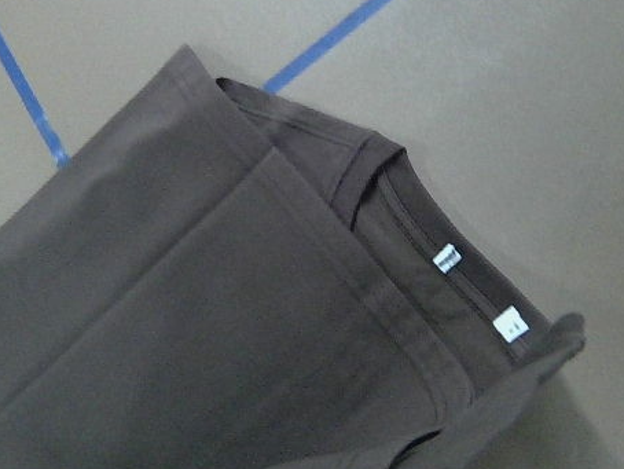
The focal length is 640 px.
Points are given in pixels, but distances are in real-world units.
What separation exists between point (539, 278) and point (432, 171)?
0.08m

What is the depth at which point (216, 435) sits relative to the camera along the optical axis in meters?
0.34

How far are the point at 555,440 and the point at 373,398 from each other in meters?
0.09

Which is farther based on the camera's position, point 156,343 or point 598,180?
point 156,343

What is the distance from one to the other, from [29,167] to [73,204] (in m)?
0.05

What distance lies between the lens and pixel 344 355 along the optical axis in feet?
1.04

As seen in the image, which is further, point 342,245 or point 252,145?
point 252,145

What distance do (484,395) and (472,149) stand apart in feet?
0.43

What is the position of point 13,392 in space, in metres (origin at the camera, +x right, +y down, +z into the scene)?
(-0.173, 0.091, 0.378)

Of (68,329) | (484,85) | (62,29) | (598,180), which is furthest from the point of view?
(62,29)

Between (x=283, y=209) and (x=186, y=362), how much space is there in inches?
3.87

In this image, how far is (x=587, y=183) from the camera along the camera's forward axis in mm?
323

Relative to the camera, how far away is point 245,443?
0.33 metres

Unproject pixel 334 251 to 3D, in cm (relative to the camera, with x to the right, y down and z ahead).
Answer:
(1.2, 0.9, 33.6)

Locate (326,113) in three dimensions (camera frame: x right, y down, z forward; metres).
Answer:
(0.009, -0.072, 0.373)

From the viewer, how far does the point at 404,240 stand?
0.35 meters

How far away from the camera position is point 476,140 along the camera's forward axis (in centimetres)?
34.4

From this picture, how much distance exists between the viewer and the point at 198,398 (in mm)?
341

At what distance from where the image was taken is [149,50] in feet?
1.38

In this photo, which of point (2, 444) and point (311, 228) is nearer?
point (311, 228)

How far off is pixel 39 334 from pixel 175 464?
4.37 inches

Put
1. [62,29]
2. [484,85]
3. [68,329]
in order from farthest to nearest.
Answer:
[62,29] → [68,329] → [484,85]

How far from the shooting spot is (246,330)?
0.34 meters
